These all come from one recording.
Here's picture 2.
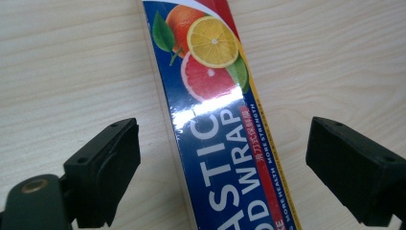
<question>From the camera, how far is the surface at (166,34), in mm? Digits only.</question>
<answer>110</answer>
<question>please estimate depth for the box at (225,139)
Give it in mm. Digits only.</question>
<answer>101</answer>
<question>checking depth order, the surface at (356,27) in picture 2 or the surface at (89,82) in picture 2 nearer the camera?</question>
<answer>surface at (89,82) in picture 2</answer>
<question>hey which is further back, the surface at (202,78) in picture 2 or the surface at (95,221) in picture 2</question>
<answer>surface at (202,78) in picture 2</answer>
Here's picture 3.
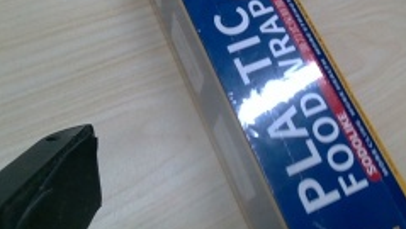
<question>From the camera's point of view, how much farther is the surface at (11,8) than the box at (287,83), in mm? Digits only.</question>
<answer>60</answer>
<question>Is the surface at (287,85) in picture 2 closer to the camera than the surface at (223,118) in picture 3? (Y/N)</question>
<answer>N.</answer>
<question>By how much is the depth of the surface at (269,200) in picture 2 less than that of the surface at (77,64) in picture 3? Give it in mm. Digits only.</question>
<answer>95</answer>
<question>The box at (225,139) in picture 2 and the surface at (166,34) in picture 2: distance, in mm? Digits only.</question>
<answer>62</answer>
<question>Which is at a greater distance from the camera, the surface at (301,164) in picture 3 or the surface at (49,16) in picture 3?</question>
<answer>surface at (49,16) in picture 3</answer>
